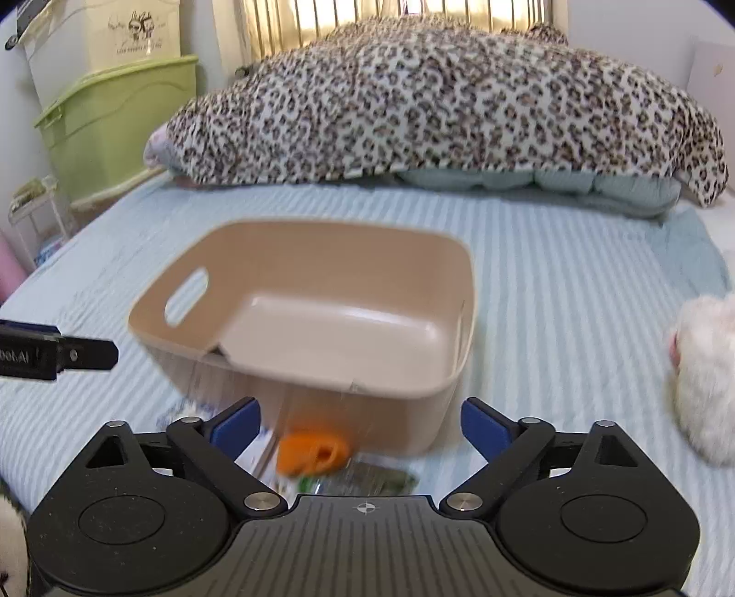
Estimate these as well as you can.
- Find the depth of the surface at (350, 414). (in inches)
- 8.7 in
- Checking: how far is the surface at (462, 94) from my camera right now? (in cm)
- 52.8 cm
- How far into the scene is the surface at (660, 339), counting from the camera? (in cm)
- 32.4 cm
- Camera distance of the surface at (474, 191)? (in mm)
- 680 mm
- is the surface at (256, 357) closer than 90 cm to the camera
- Yes
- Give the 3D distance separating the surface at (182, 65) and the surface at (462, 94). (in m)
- 1.228 m
